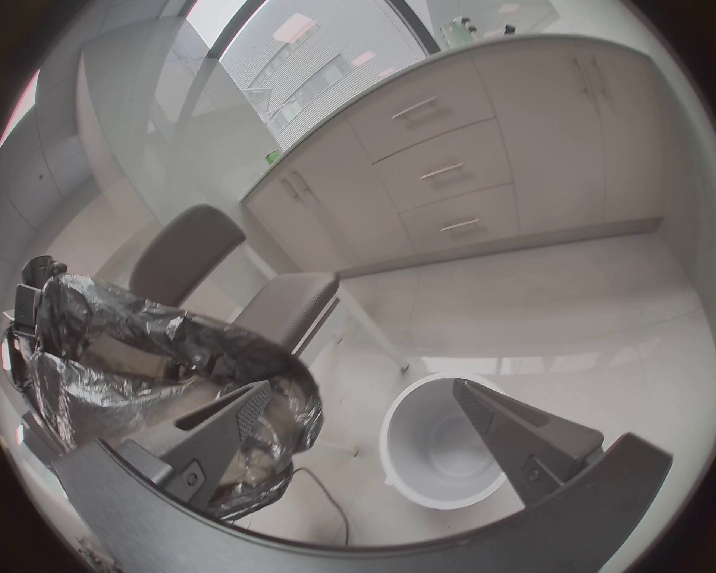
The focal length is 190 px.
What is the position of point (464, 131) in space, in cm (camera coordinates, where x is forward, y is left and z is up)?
(44.8, -32.7, 47.9)

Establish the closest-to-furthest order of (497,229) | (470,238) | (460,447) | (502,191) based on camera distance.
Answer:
(460,447), (502,191), (497,229), (470,238)

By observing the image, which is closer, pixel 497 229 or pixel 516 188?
pixel 516 188

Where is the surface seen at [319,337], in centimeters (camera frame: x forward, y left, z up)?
(39.0, 8.0, -10.5)

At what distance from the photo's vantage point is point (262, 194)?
36.01 inches

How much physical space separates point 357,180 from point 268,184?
479mm

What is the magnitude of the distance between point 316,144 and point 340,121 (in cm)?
13.8

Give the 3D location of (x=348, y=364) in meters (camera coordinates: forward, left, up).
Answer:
(0.777, 0.039, -0.327)

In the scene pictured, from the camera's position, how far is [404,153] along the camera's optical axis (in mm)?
576

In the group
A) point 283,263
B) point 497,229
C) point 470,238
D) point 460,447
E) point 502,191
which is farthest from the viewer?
point 283,263

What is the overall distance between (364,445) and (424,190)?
89.6 cm

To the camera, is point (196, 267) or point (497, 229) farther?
point (497, 229)

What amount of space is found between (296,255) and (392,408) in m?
1.083

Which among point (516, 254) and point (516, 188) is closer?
point (516, 188)

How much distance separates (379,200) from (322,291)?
54.3 centimetres

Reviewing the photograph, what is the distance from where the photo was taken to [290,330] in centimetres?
33.1

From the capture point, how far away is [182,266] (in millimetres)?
442

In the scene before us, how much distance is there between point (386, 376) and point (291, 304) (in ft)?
1.496

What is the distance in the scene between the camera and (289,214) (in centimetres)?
96.2

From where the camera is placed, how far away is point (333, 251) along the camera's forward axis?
1063 mm

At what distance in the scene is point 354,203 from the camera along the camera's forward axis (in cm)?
79.5

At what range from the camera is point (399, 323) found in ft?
2.604

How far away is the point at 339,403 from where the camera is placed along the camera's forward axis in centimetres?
65.8
